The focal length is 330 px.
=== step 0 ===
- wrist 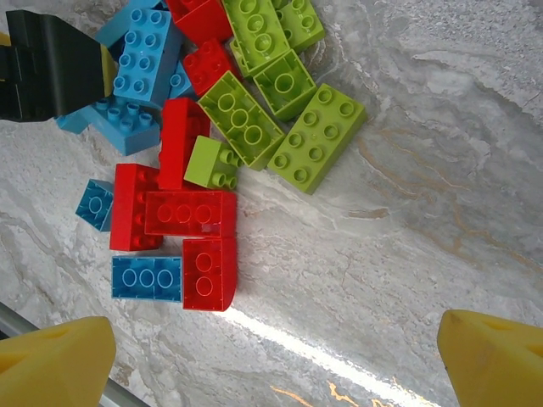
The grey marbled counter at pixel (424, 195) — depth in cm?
20.0 centimeters

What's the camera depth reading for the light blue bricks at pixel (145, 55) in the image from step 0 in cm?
23.0 centimeters

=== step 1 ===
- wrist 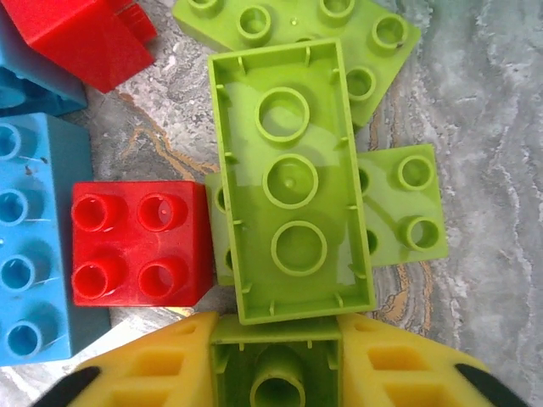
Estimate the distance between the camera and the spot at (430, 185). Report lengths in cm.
8.8 centimeters

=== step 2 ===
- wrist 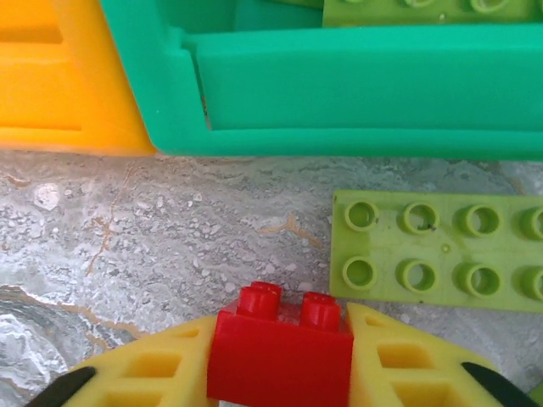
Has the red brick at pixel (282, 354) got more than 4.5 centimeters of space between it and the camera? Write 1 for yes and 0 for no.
1

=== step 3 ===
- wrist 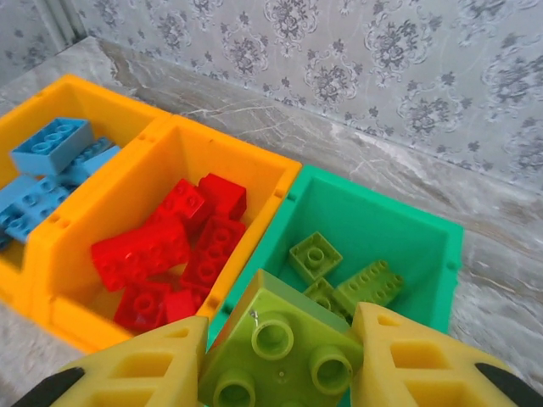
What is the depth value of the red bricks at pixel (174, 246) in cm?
23.9 centimeters

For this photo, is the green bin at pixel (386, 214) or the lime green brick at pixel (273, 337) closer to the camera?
the lime green brick

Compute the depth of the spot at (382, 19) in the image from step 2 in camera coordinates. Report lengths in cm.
8.1 centimeters

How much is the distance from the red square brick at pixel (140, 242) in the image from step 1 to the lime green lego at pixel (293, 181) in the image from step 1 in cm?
4.1 centimeters

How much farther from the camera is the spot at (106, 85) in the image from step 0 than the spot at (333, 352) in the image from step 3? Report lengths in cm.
16.0 centimeters

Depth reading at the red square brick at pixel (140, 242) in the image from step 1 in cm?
8.3 centimeters

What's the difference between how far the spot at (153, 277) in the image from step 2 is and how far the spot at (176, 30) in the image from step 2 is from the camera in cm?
4.8 centimeters

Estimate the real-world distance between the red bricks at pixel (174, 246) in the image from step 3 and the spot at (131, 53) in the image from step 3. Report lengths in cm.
36.3 centimeters

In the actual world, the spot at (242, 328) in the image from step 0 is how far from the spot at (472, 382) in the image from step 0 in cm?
17.6 centimeters

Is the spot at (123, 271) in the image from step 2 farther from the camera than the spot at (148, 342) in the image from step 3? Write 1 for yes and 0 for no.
1

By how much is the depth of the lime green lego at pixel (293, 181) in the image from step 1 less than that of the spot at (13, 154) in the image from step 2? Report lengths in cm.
4.3 centimeters

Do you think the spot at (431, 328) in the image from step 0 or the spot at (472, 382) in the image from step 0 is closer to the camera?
the spot at (472, 382) in the image from step 0

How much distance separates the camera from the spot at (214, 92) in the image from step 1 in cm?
7.8 centimeters

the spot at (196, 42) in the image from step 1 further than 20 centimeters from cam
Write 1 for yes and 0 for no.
0

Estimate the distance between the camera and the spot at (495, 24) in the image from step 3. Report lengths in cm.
27.7 centimeters

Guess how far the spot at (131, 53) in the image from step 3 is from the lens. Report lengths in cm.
47.1 centimeters

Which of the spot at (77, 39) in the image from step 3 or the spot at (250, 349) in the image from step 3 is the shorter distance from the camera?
the spot at (250, 349) in the image from step 3

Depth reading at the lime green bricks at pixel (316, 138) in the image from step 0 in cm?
20.6 centimeters

